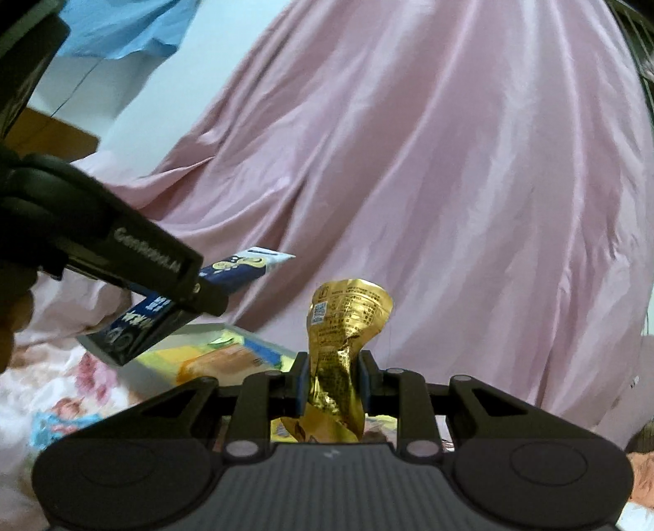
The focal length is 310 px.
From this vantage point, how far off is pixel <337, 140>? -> roughly 0.506 metres
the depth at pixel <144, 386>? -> roughly 0.234 metres
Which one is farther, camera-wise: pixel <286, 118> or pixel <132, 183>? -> pixel <286, 118>
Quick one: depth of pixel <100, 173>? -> roughly 0.628 metres
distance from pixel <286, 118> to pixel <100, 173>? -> roughly 0.520 metres
